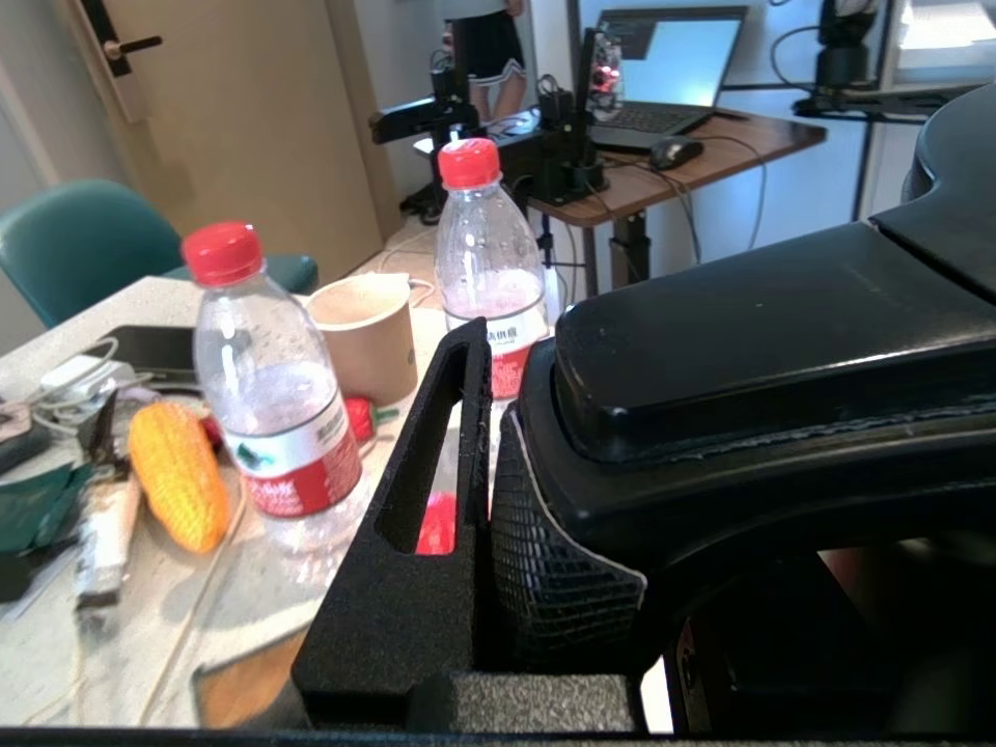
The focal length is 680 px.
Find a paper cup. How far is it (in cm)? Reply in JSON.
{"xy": [359, 304], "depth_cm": 50.4}
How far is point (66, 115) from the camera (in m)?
1.802
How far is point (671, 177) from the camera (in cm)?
105.3
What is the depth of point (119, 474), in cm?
46.0
